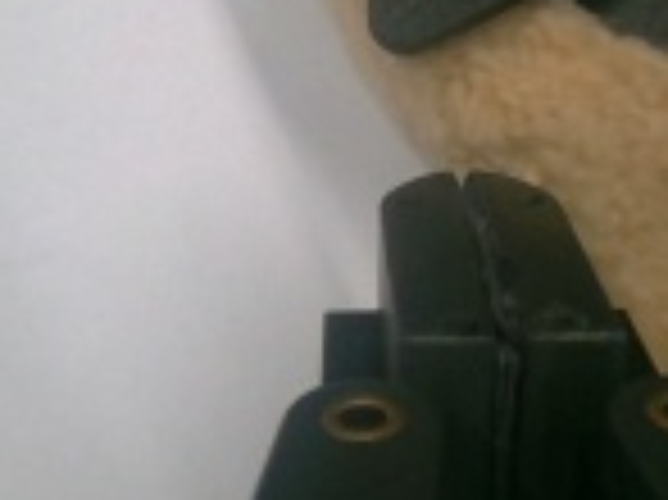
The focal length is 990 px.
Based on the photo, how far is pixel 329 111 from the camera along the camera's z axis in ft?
0.477

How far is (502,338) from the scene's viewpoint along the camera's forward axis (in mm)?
79

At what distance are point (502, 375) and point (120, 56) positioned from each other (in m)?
0.094

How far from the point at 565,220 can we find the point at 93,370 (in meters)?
0.073

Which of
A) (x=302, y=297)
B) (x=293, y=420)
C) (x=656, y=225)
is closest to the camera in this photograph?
(x=293, y=420)

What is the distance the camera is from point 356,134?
144 millimetres

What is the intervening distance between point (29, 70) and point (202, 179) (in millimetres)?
33

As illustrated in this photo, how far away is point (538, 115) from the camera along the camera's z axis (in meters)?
0.098

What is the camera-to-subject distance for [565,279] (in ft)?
0.277

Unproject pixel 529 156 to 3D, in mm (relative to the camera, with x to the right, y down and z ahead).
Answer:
(20, -10, 99)

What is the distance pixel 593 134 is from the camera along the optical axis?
0.318ft

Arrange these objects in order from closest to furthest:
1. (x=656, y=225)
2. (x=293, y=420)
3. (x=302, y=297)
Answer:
(x=293, y=420) < (x=656, y=225) < (x=302, y=297)

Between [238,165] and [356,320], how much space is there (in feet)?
0.191

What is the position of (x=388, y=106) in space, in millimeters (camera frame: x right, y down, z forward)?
(8, -20, 134)

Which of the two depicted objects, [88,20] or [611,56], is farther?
[88,20]

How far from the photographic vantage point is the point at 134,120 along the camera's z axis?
14.7cm

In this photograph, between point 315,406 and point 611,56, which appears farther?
point 611,56

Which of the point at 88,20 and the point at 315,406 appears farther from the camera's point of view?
the point at 88,20

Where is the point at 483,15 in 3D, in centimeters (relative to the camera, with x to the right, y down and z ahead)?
(1.8, -2.8, 11.6)

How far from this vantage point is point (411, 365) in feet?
0.258

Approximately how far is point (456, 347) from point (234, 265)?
67 mm

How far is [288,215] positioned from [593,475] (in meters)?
0.073

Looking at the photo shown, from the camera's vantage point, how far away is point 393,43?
0.107 metres
